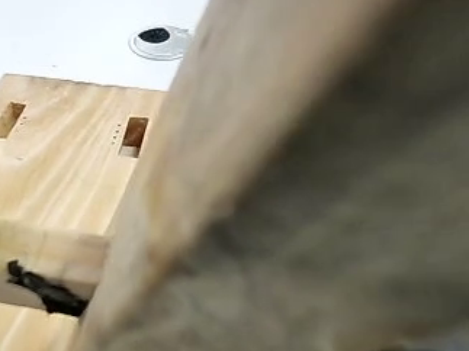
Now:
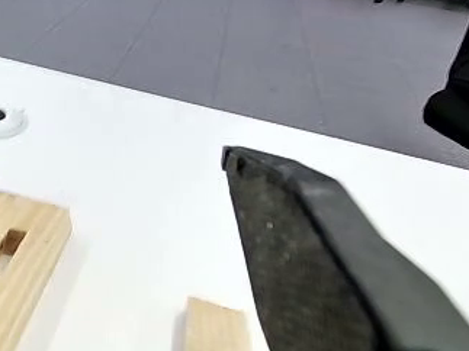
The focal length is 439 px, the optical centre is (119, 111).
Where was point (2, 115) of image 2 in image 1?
[165, 35]
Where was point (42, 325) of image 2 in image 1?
hidden
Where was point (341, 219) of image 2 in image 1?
on the gripper
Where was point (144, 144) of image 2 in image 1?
hidden
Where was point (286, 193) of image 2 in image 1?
on the gripper
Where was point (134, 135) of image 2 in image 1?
hidden
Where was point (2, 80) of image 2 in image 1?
out of view
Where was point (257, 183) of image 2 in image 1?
on the gripper
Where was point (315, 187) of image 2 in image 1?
on the gripper
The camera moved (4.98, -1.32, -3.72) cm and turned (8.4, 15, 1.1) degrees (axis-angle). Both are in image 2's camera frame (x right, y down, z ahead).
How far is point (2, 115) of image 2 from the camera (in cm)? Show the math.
Match in image 1: (165, 35)
Lens distortion: small
Without the rotation = (165, 35) rotated by (-8.4, -15, -1.1) degrees = (48, 100)
Parallax in x = 48 - 2 = 46 px
Pixels from centre = 48 - 119 = -71 px
Depth = (focal length * move right - pixels from centre * move ahead) / parallax = (439 * 4.98 - (-71) * (-3.72)) / 46 = (2186.22 - 264.12) / 46 = 1922.1 / 46 = 41.8 cm
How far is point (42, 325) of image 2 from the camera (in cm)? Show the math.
Match in image 1: hidden, so can't triangulate
Depth by eye ~ 23.8 cm
